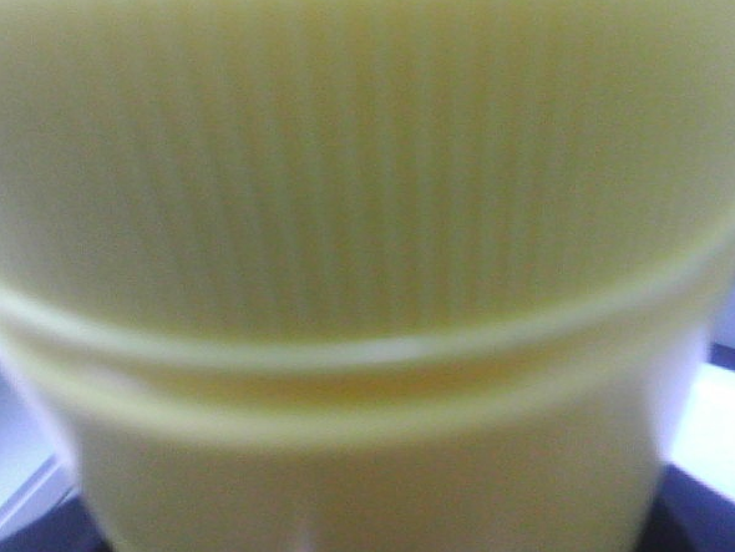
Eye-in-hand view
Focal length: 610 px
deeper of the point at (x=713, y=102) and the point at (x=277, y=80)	The point at (x=713, y=102)
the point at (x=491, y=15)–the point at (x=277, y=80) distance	3 centimetres
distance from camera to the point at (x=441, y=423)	8 centimetres
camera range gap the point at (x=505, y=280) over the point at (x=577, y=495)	3 centimetres
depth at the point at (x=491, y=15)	8 centimetres
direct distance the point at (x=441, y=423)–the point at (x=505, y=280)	4 centimetres
